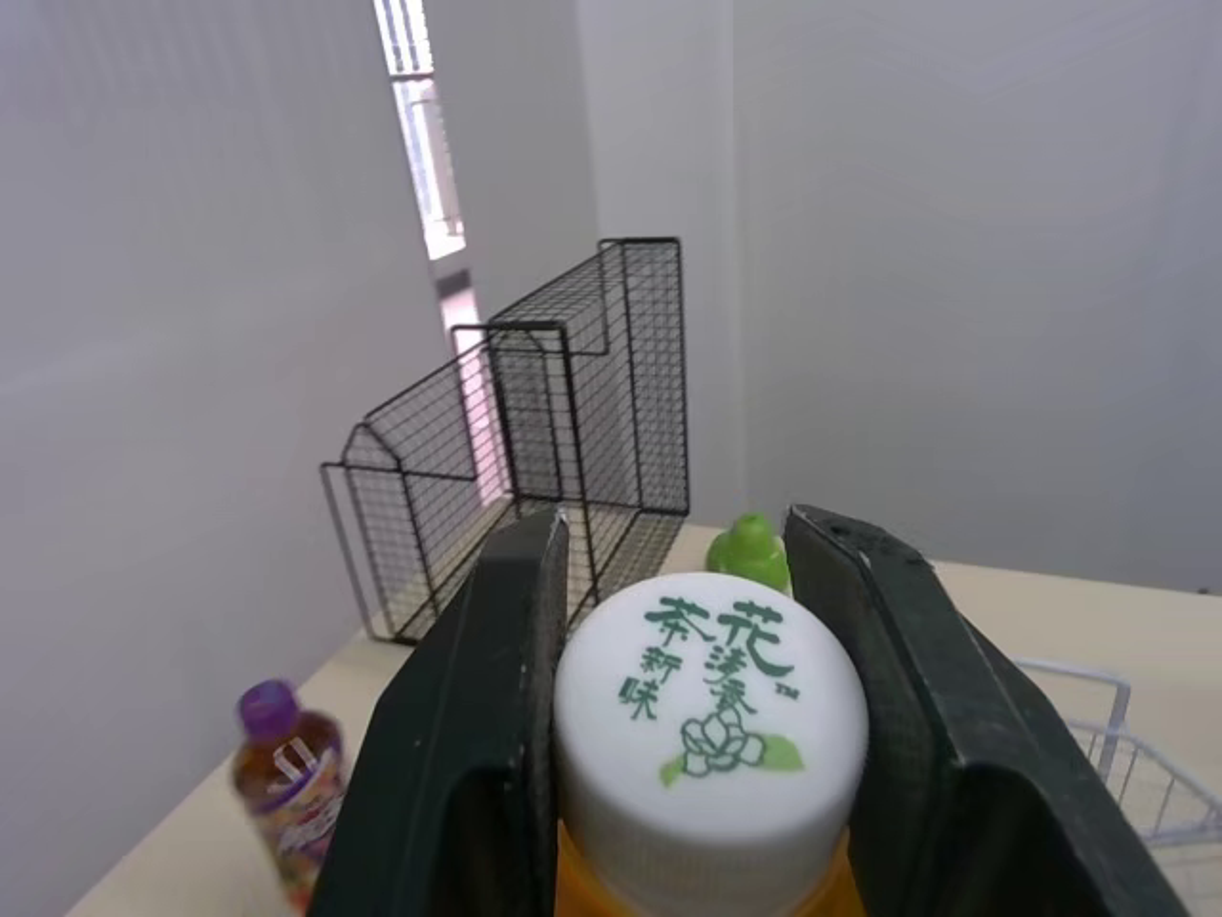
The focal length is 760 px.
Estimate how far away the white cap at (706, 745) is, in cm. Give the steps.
Actual span ≈ 2.8 cm
Opposite edges: (558, 745), (865, 745)
Apparent span = 865 - 558 = 307 px
Distance = focal length · actual span / apparent span = 760 · 2.8 / 307 = 6.9 cm
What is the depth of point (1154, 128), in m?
0.79
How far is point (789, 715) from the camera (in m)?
0.07
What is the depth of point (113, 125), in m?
0.52
